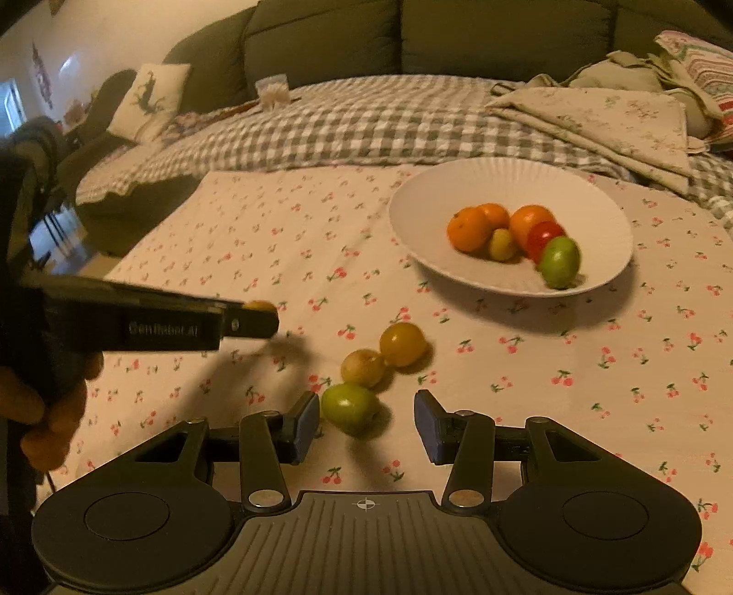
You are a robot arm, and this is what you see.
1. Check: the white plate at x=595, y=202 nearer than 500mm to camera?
Yes.
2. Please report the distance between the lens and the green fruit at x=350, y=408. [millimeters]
I'd estimate 185mm.
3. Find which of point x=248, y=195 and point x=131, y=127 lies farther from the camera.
Point x=131, y=127, it's more distant.
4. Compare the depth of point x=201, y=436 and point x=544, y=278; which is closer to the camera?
The closer one is point x=201, y=436.
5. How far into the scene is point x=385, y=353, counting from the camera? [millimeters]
That's 214mm.
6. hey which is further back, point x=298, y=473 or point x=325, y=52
That would be point x=325, y=52.
